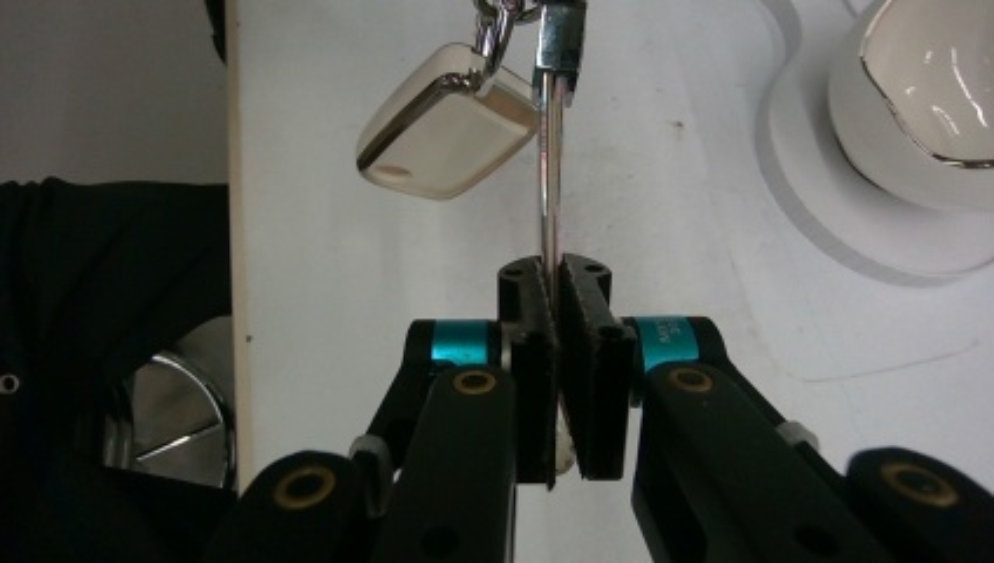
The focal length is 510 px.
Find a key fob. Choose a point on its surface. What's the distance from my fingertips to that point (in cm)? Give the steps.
Where the fingertips would meet: pixel (536, 310), depth ≈ 11.2 cm
Key fob: pixel (446, 130), depth ≈ 14.1 cm
Ahead = object depth - fingertip depth = 14.1 - 11.2 = 2.9 cm
Right of the fingertips ≈ -2.3 cm
Down from the fingertips ≈ -4.8 cm
Straight-line distance = √(ahead² + right² + down²) = √(2.9² + (-2.3)² + (-4.8)²) = 6.1 cm
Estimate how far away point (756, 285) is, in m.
0.286
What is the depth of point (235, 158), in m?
0.279
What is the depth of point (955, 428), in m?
0.270
